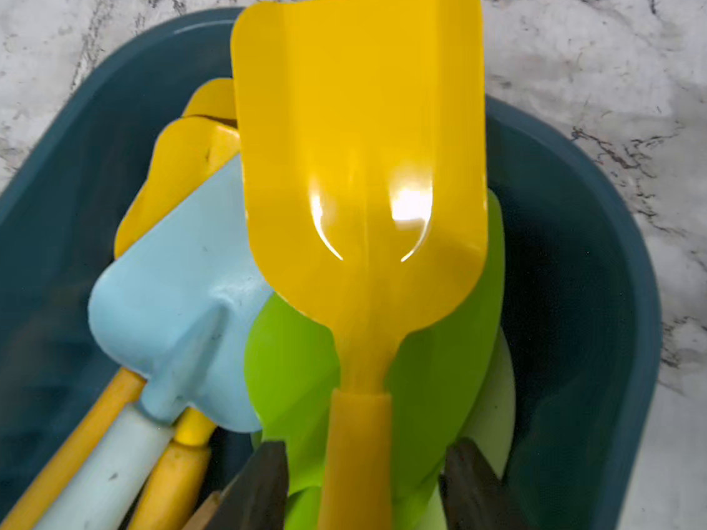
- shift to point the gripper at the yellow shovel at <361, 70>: 0cm left / 7cm up.
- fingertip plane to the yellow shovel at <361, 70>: 5cm.
